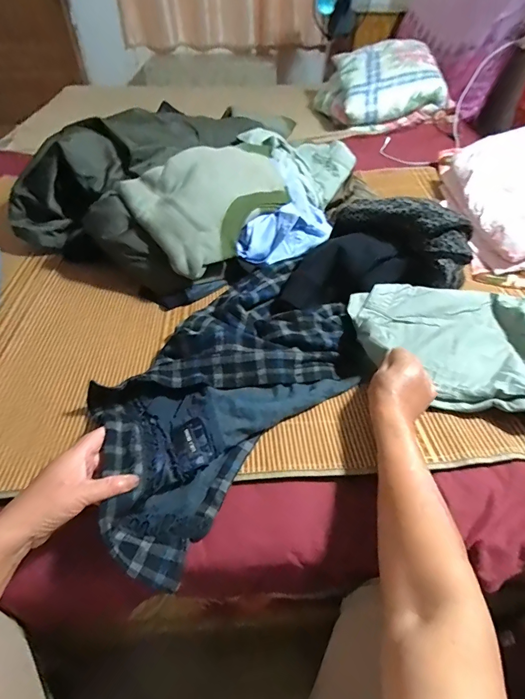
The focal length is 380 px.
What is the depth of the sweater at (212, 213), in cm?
76.2
